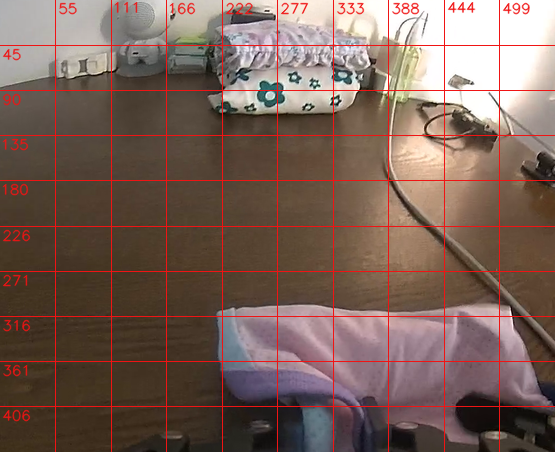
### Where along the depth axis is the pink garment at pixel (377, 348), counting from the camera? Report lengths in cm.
16.3 cm

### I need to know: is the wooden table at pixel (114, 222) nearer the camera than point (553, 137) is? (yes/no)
Yes

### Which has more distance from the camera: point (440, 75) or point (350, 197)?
Point (440, 75)

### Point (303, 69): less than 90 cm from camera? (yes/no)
Yes

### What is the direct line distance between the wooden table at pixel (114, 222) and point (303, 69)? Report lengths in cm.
27.4 cm

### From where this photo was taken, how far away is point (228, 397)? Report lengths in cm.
16.6 cm

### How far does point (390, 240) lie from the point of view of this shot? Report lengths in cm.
27.6 cm

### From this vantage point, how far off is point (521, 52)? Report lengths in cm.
67.7 cm

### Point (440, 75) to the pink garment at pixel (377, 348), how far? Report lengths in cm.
66.3 cm

